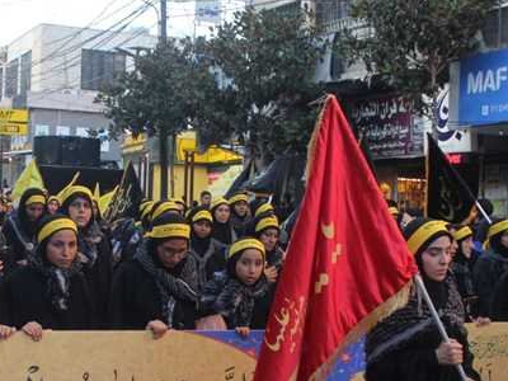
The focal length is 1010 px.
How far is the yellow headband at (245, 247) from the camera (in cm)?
538.7
